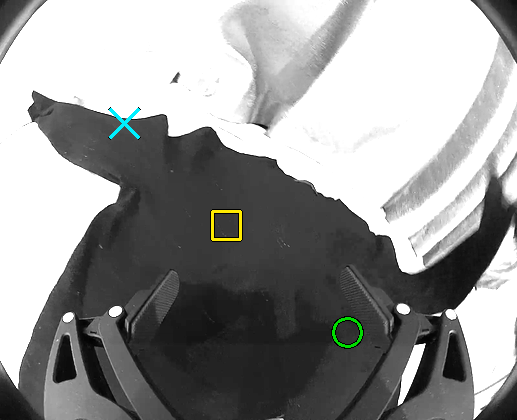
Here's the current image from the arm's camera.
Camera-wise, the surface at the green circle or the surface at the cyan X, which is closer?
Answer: The surface at the green circle
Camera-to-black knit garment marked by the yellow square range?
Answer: About 0.219 meters
